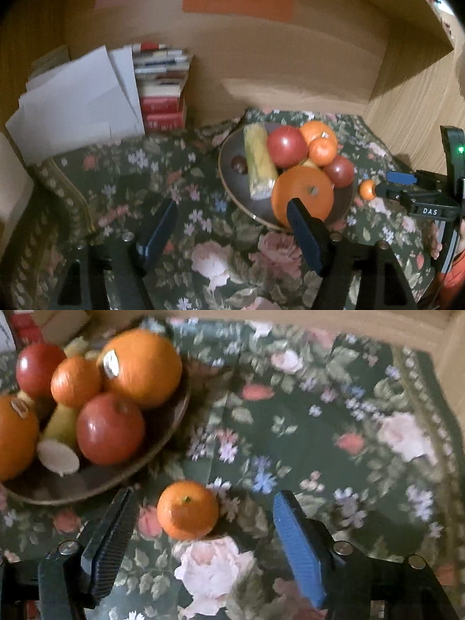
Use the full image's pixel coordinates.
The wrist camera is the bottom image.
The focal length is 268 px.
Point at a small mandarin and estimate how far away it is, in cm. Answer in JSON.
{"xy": [188, 510], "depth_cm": 13.5}
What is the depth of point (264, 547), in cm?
14.0
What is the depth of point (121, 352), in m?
0.18
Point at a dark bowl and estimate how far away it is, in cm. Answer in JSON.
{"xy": [108, 485], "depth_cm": 15.4}
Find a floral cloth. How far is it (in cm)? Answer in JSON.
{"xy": [320, 421], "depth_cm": 19.2}
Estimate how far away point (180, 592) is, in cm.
12.5
